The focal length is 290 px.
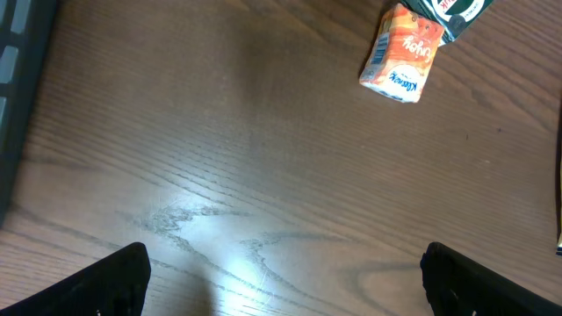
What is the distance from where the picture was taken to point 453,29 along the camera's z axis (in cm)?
25.6

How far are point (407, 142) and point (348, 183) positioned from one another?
76 mm

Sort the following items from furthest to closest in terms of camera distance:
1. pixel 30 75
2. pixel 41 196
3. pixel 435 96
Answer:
pixel 435 96 > pixel 41 196 > pixel 30 75

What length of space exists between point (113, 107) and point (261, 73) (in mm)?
135

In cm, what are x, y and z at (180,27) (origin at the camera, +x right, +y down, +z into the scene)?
(-9.0, -11.5, 24.9)

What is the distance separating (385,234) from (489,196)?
131mm

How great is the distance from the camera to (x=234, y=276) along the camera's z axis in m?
0.291

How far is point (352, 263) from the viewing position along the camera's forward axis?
1.014 ft

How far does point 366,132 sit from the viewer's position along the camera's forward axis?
0.289m

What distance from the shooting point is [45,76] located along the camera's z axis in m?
0.238

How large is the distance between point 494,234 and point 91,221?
0.432m

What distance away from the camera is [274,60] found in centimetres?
26.4

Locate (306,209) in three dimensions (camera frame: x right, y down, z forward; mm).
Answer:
(25, 52, 291)

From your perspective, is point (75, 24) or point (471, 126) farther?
point (471, 126)

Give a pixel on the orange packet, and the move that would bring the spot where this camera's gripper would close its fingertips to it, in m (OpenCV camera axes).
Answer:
[403,53], offset (0.105, -0.124, 0.150)

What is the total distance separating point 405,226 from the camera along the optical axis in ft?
1.022

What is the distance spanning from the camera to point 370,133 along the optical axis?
28.9cm

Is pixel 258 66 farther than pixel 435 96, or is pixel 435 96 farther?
pixel 435 96
